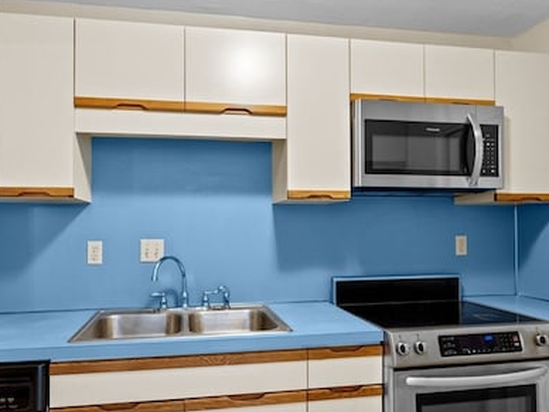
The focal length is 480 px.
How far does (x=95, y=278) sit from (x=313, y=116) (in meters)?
1.29

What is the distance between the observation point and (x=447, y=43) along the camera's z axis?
9.21 feet

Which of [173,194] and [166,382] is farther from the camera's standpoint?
[173,194]

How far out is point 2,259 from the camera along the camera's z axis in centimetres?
220

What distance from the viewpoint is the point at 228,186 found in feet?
8.02

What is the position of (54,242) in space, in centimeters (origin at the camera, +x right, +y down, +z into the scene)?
(-106, 18, 225)

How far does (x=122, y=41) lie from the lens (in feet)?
6.62

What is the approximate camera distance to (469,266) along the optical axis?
2.77 metres

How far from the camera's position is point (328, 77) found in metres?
2.23

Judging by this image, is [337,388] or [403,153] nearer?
[337,388]

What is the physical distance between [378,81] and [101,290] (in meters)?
1.66

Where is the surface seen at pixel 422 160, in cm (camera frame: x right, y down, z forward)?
(68, -21, 227)

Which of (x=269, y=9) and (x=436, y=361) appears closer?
(x=436, y=361)

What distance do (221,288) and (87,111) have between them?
3.40ft

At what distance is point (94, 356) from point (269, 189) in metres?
1.22

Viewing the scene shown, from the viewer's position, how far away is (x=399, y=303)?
2.60m

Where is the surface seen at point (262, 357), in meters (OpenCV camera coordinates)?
(-0.05, 0.57, 1.79)

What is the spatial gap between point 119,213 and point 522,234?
7.31ft

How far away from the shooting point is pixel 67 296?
2.25 m

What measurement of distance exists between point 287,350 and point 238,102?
107 cm

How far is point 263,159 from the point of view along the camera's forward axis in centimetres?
249
